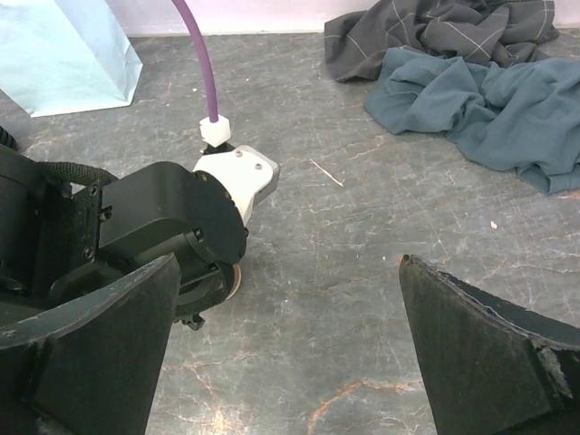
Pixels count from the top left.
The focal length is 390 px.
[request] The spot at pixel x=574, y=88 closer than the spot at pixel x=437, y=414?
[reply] Nope.
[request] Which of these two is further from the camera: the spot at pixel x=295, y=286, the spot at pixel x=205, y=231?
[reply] The spot at pixel x=295, y=286.
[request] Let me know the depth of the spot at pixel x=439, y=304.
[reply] 10.9 centimetres.
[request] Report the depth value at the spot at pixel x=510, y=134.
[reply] 48.4 centimetres.
